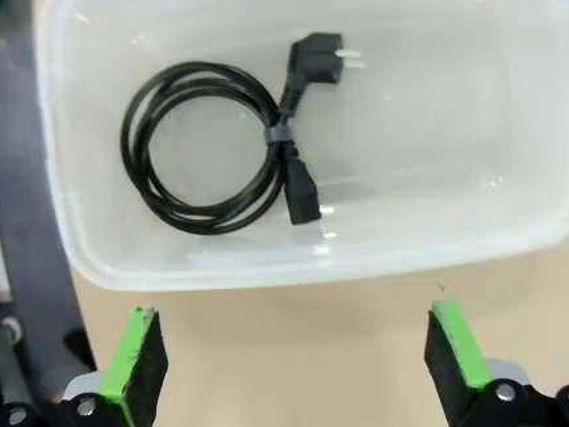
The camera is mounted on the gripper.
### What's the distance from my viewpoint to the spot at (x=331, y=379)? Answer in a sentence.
The distance between the lens and the spot at (x=331, y=379) is 405 millimeters.

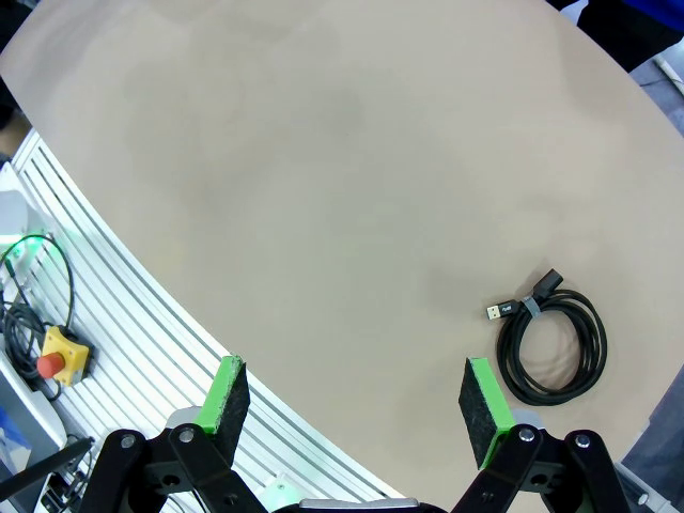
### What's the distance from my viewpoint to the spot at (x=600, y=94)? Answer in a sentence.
The distance between the lens and the spot at (x=600, y=94) is 373 millimeters.

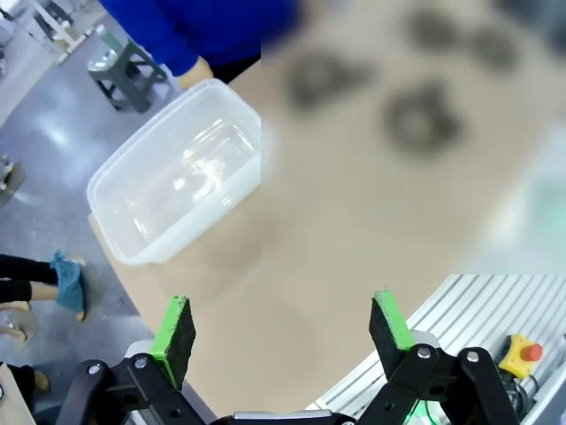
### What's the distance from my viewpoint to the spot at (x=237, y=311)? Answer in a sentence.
The distance between the lens and the spot at (x=237, y=311) is 537 millimeters.

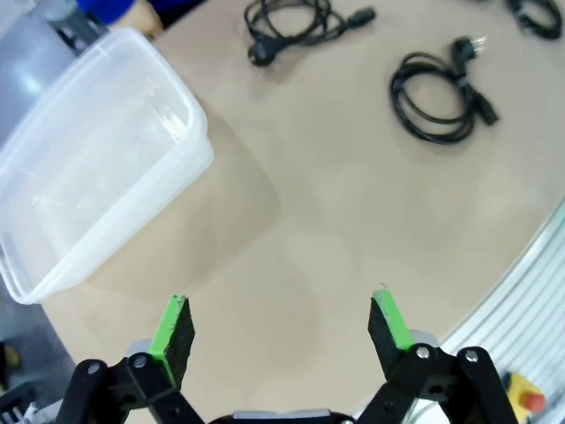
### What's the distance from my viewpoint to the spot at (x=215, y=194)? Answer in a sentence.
The distance between the lens and the spot at (x=215, y=194) is 392 millimeters.

